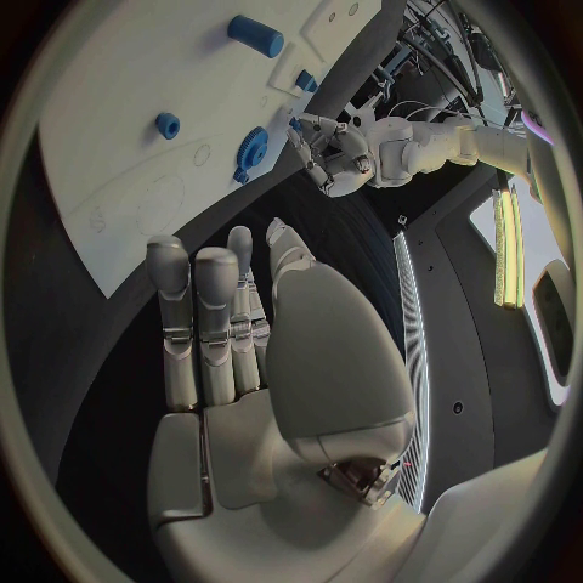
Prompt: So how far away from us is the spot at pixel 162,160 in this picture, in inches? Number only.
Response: 4.0

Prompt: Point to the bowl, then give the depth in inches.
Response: not in view

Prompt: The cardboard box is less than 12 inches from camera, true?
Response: cardboard box not visible

